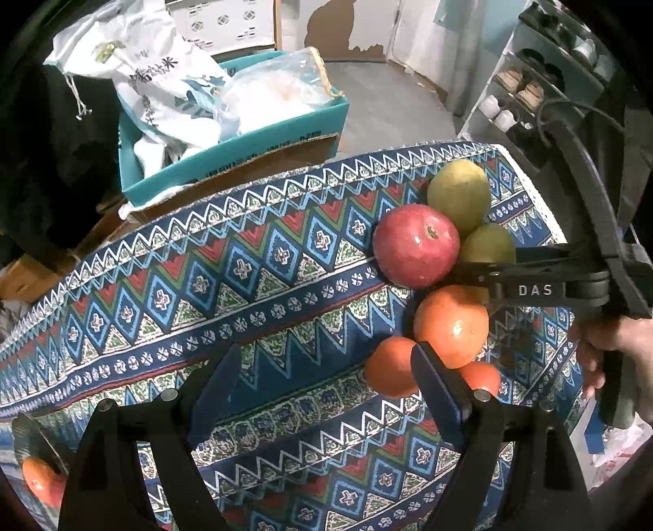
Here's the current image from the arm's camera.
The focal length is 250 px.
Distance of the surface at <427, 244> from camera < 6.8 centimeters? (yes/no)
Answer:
no
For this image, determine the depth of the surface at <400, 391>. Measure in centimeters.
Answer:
~15.2 centimeters
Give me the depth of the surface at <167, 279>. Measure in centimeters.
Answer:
~17.6 centimeters
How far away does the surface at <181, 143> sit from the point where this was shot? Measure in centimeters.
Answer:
~29.0 centimeters
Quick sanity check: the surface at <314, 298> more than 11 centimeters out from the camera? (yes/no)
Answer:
yes
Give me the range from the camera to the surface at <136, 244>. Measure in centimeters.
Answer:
~17.1 centimeters
